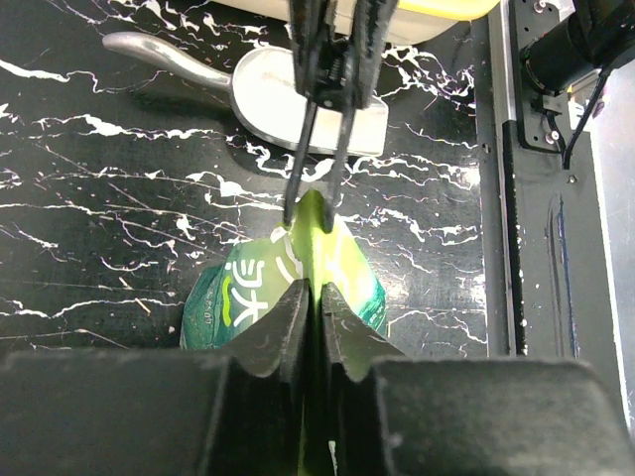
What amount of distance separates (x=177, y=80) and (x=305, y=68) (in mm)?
249

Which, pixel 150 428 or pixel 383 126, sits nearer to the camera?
pixel 150 428

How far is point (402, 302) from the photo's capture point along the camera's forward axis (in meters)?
0.354

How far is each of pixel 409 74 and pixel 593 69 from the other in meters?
0.192

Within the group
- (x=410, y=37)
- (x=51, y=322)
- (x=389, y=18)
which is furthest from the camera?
(x=410, y=37)

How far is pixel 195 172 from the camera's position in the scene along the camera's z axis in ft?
1.052

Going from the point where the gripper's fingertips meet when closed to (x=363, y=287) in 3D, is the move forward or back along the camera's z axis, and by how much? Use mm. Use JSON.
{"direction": "forward", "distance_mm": 30}

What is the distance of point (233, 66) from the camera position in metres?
0.348

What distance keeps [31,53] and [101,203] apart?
0.132m

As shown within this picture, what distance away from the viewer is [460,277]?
37.8 cm

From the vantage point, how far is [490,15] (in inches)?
18.35

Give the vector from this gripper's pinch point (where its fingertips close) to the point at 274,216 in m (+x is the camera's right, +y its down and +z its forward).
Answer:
(-0.036, -0.041, 0.184)

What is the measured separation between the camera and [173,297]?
0.298m

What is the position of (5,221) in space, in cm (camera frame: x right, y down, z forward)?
(-22.5, -1.4, 27.5)

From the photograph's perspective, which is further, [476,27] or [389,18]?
[476,27]

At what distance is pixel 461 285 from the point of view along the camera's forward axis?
0.376 m

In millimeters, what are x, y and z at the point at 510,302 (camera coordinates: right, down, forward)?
(197, 63, 395)

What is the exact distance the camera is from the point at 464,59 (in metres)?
0.431

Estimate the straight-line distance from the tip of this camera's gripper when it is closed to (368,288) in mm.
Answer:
43

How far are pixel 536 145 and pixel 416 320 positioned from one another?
246 mm

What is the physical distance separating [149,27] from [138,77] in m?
0.050

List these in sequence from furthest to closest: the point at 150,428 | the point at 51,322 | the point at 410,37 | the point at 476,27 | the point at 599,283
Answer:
the point at 476,27 → the point at 599,283 → the point at 410,37 → the point at 51,322 → the point at 150,428

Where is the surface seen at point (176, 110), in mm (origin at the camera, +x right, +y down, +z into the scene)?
(-121, -111, 325)

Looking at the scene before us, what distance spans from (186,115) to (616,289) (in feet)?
1.597

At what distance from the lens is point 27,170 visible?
28.4 centimetres

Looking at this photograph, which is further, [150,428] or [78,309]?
[78,309]

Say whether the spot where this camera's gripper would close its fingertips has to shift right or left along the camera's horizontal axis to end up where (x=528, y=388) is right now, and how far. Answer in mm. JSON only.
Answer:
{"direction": "right", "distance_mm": 20}
